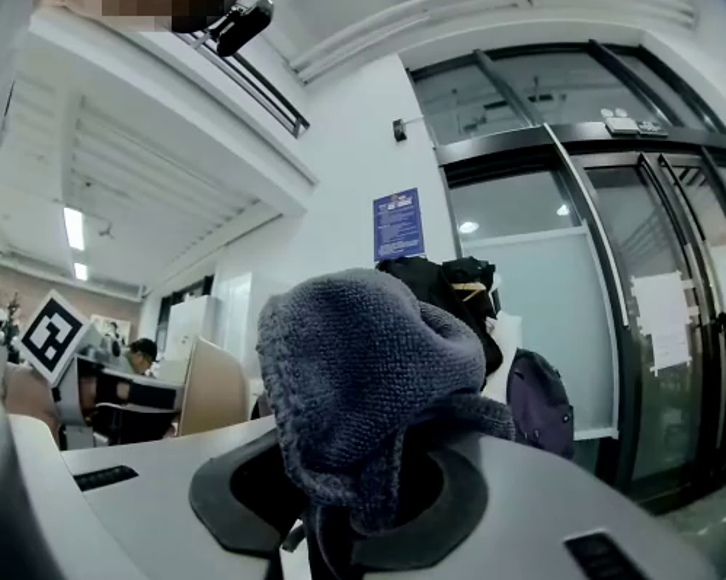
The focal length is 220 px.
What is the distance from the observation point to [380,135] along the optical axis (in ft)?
5.105

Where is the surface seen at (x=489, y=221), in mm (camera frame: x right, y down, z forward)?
(893, -484, 1434)

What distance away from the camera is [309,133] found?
6.822ft

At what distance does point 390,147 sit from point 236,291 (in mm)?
1495

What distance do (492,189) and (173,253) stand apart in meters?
4.041

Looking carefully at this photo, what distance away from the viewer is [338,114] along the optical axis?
1.932 m

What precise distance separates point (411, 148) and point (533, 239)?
1.002m

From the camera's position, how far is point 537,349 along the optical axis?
1051 millimetres

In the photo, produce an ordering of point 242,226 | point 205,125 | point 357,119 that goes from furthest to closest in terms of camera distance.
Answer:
1. point 242,226
2. point 357,119
3. point 205,125

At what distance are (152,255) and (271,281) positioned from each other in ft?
9.898

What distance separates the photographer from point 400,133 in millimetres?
1410

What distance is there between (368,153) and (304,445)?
185.9 cm

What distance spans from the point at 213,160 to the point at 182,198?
3.049 ft

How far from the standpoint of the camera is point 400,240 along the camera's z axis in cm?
122.9

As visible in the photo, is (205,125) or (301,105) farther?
(301,105)

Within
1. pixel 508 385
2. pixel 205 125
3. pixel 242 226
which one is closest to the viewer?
pixel 508 385

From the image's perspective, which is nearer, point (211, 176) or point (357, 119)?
point (211, 176)

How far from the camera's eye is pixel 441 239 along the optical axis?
1129mm

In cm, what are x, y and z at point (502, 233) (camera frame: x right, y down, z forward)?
(94.9, -38.9, 136.8)

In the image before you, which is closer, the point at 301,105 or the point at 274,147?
the point at 274,147

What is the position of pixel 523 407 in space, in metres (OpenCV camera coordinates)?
(0.472, 0.332, 0.520)

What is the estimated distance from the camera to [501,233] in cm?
137.2

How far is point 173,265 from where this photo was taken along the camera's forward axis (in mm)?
2851
